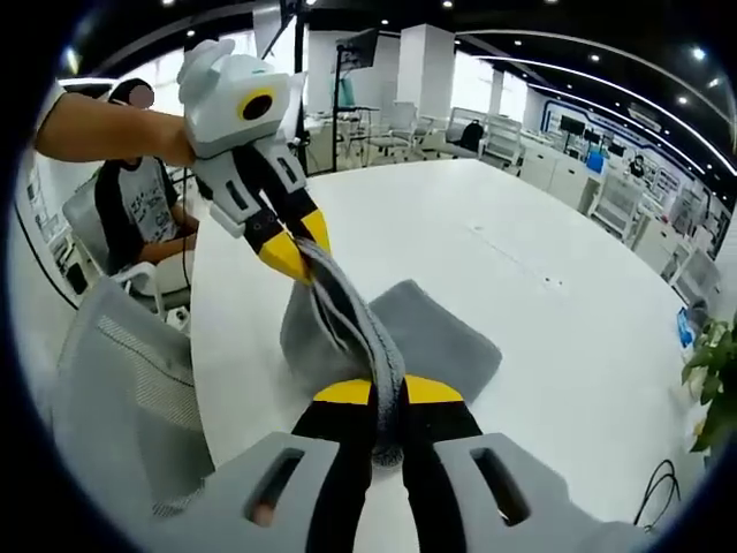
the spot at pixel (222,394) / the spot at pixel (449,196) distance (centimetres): 68.7
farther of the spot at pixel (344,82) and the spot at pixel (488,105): spot at pixel (488,105)
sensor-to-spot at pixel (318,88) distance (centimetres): 355.8
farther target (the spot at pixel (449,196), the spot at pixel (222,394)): spot at pixel (449,196)
